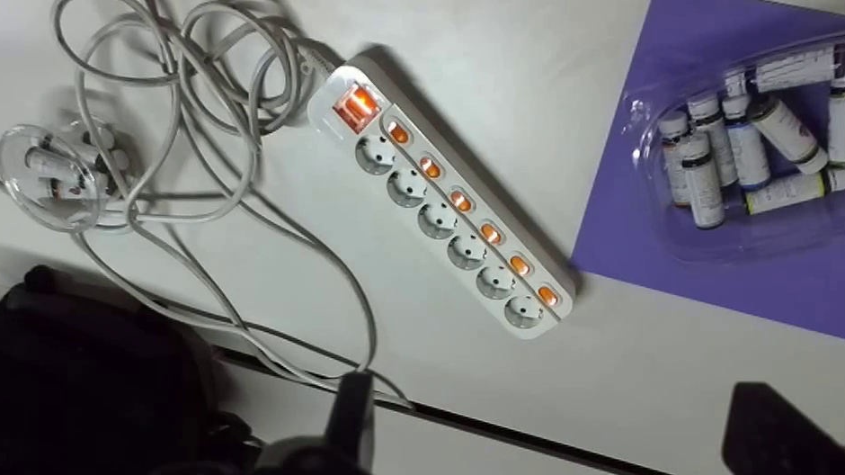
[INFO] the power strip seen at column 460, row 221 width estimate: 8.2 centimeters
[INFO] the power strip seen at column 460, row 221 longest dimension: 31.3 centimeters
